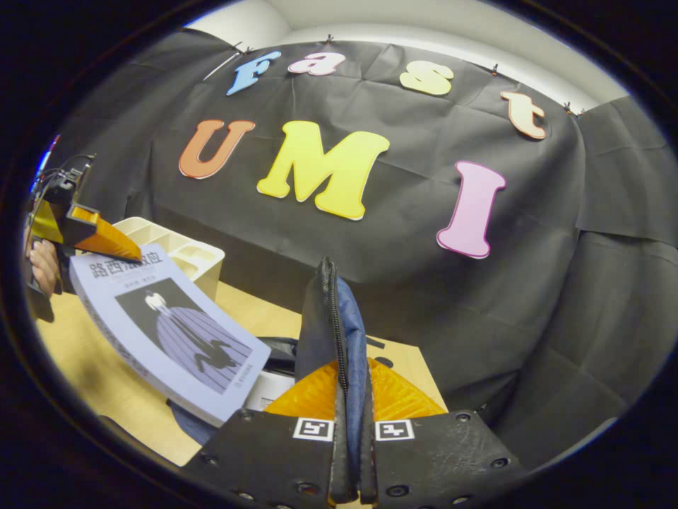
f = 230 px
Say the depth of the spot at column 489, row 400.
~23.5 inches.
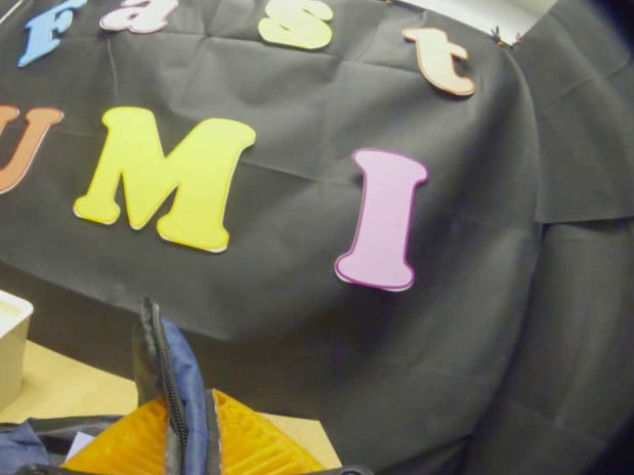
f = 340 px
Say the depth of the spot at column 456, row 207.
~29.5 inches.
